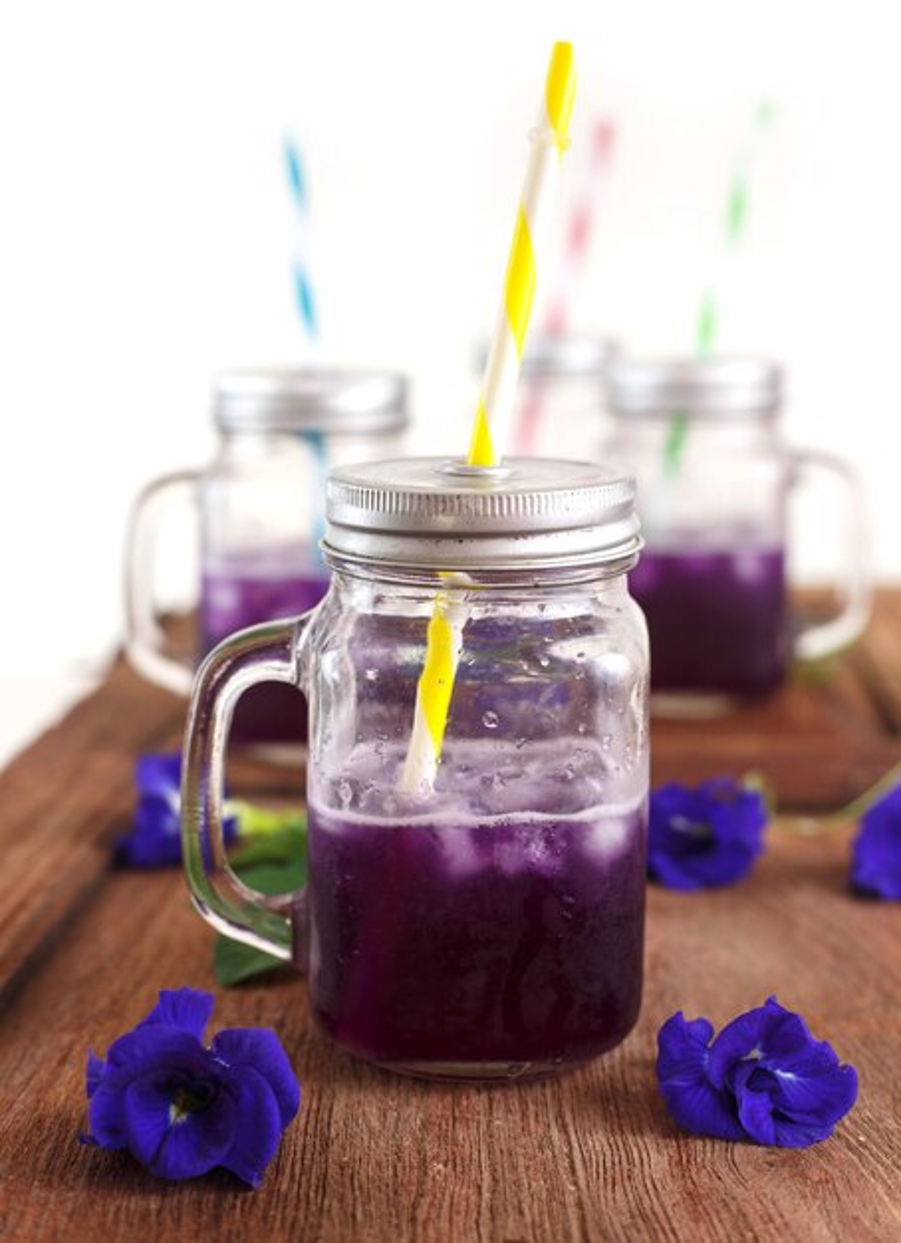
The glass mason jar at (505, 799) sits 74 centimeters from the camera.
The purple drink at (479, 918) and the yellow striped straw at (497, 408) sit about 12 centimeters from each other.
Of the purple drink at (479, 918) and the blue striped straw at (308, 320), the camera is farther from the blue striped straw.
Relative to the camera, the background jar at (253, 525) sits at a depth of 103 centimeters.
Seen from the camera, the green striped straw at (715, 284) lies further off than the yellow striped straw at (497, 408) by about 37 centimeters.
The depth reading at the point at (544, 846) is 74 centimeters.
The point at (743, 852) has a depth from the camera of 90 centimeters.
